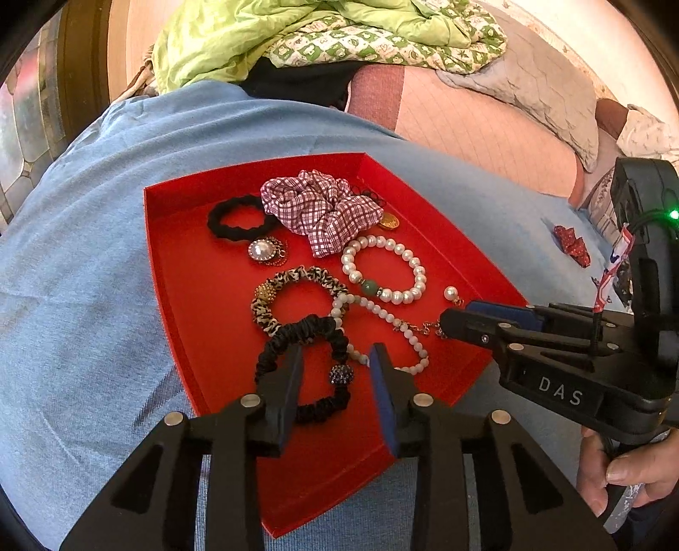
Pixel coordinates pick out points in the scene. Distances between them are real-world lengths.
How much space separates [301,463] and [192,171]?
0.280 m

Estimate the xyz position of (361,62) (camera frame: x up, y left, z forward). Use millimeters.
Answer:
(477, -50, 410)

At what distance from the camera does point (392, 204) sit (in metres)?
0.270

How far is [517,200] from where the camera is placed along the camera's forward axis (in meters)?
0.422

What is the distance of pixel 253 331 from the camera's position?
0.148 metres

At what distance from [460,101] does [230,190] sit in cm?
54.7

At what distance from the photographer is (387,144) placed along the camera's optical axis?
415 millimetres

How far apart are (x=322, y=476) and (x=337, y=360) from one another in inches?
2.60

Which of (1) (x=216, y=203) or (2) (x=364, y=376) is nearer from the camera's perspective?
(2) (x=364, y=376)

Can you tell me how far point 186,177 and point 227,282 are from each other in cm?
10.0

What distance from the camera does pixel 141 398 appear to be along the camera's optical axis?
0.103 m

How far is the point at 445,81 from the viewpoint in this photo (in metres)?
0.417

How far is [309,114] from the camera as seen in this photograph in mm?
391

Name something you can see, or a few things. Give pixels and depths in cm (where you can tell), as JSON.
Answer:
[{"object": "red tray", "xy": [178, 263], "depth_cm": 16.1}, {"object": "pearl brooch", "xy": [261, 250], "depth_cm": 17.8}, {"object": "black hair tie", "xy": [238, 216]}, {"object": "dark bead", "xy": [341, 374], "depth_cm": 13.4}, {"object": "grey pillow", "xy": [542, 93]}]

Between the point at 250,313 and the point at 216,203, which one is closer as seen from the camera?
the point at 250,313

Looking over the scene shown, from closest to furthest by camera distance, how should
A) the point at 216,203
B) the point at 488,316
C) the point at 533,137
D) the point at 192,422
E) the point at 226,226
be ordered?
the point at 192,422, the point at 488,316, the point at 226,226, the point at 216,203, the point at 533,137

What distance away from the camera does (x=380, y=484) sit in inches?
4.25

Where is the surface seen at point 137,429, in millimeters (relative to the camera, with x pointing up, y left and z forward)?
(-79, 108, 92)
